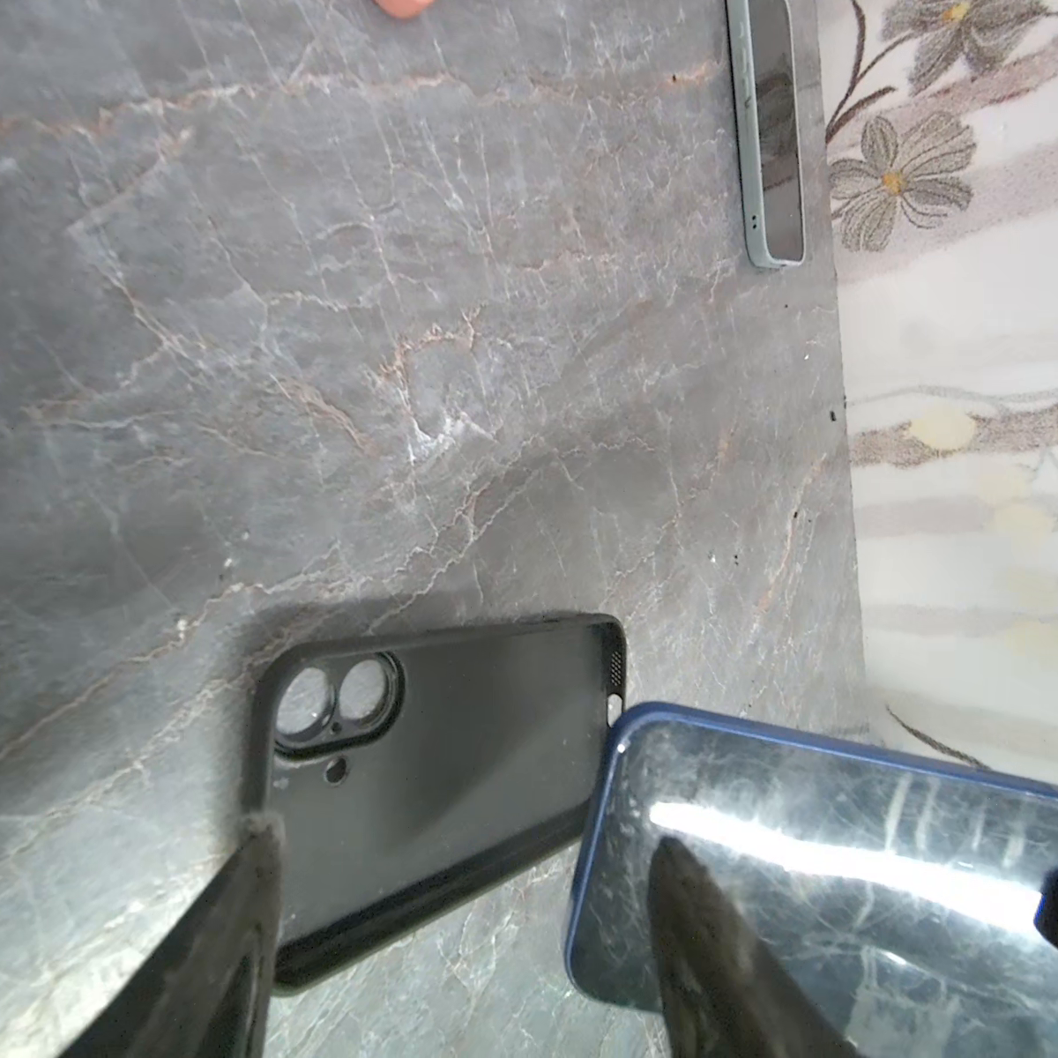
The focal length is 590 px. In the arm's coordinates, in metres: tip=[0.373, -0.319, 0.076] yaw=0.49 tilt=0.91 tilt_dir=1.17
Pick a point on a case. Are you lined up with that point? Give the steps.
Case: at (454, 759)
Spot straight below the gripper: (275, 768)
Gap right in the image ≈ 0.060 m
Gap up in the image ≈ -0.013 m
Image right, in the arm's axes = (cos(yaw), sin(yaw)) = (cos(0.49), sin(0.49)) = (0.882, 0.471)
Image up, in the arm's axes = (-sin(yaw), cos(yaw)) = (-0.471, 0.882)
Move = gap right · image right + gap up · image up = 0.060 · (0.882, 0.471) + (-0.013) · (-0.471, 0.882) = (0.059, 0.017) m
New position = tip + move = (0.373, -0.319) + (0.059, 0.017) = (0.432, -0.302) m
Length of the move = √(0.059² + 0.017²) = 0.061 m
Lined up (within 0.02 m)? 0.061 ≥ 0.02, so no
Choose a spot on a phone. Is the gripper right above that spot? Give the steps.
Phone: at (838, 853)
Spot straight below the gripper: (275, 768)
Gap right in the image ≈ 0.092 m
Gap up in the image ≈ -0.019 m
Image right, in the arm's axes = (cos(yaw), sin(yaw)) = (cos(0.49), sin(0.49)) = (0.882, 0.471)
Image up, in the arm's axes = (-sin(yaw), cos(yaw)) = (-0.471, 0.882)
Move = gap right · image right + gap up · image up = 0.092 · (0.882, 0.471) + (-0.019) · (-0.471, 0.882) = (0.090, 0.027) m
New position = tip + move = (0.373, -0.319) + (0.090, 0.027) = (0.463, -0.292) m
Length of the move = √(0.090² + 0.027²) = 0.094 m
Lined up (within 0.02 m)? 0.094 ≥ 0.02, so no
